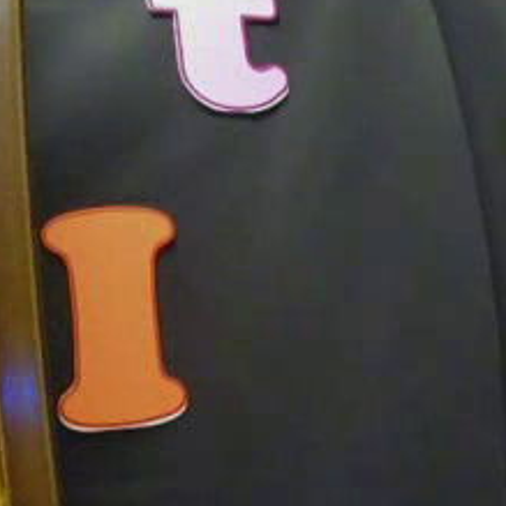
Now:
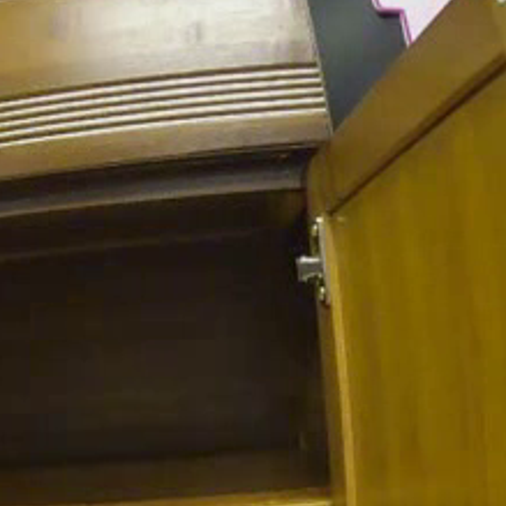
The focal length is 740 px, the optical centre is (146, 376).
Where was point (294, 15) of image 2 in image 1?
out of view
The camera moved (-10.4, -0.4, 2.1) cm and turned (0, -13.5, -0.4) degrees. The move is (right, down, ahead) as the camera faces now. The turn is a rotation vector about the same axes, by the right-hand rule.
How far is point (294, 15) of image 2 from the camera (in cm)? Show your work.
In image 1: out of view, so can't triangulate
Estimated depth ≈ 41.5 cm
